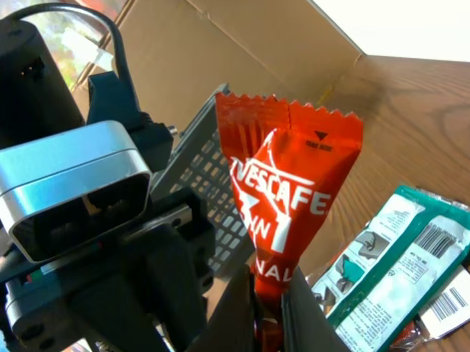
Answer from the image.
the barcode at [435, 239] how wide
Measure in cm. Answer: 3.1
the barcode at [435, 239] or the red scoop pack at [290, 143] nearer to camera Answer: red scoop pack
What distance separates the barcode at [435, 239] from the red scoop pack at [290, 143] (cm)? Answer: 34.3
